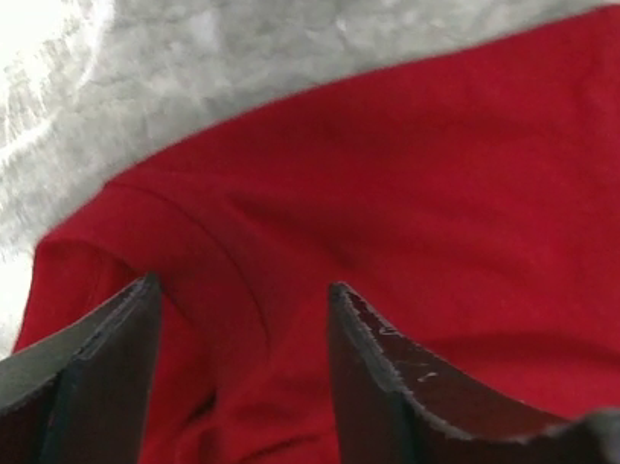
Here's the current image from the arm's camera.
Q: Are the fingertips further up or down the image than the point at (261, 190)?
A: Down.
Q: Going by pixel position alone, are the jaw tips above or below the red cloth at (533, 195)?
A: Below.
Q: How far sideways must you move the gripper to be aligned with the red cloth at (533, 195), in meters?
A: Right 0.092 m.
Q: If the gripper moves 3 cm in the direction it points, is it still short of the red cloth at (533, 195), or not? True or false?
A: True.
